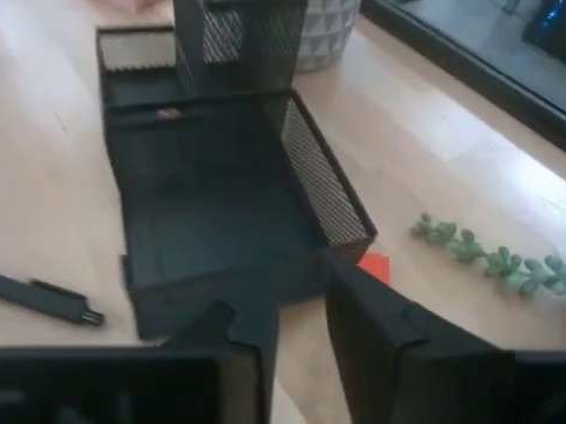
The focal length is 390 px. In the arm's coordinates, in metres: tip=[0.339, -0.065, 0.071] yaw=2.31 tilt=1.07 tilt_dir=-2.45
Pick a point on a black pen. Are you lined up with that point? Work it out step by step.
Black pen: at (40, 296)
Going straight down, the gripper lands at: (275, 374)
Gap right in the picture ≈ -0.109 m
Gap up in the picture ≈ 0.026 m
Picture right, in the arm's axes = (cos(yaw), sin(yaw)) = (cos(2.31), sin(2.31)) = (-0.674, 0.739)
Picture up, in the arm's axes = (-sin(yaw), cos(yaw)) = (-0.739, -0.674)
Move = gap right × picture right + gap up × picture up = -0.109 × (-0.674, 0.739) + 0.026 × (-0.739, -0.674) = (0.054, -0.098) m
Goal = tip + move = (0.339, -0.065) + (0.054, -0.098) = (0.393, -0.163) m
Distance to move = √(0.054² + (-0.098)²) = 0.112 m
Lined up (within 0.02 m)? 0.112 ≥ 0.02, so no
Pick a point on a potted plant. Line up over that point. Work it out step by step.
Potted plant: at (559, 276)
Going straight down, the gripper lands at: (275, 374)
Gap right in the picture ≈ 0.144 m
Gap up in the picture ≈ 0.046 m
Picture right, in the arm's axes = (cos(yaw), sin(yaw)) = (cos(2.31), sin(2.31)) = (-0.674, 0.739)
Picture up, in the arm's axes = (-sin(yaw), cos(yaw)) = (-0.739, -0.674)
Move = gap right × picture right + gap up × picture up = 0.144 × (-0.674, 0.739) + 0.046 × (-0.739, -0.674) = (-0.131, 0.075) m
Goal = tip + move = (0.339, -0.065) + (-0.131, 0.075) = (0.208, 0.010) m
Distance to move = √((-0.131)² + 0.075²) = 0.151 m
Lined up before the move (within 0.02 m)? 0.151 ≥ 0.02, so no
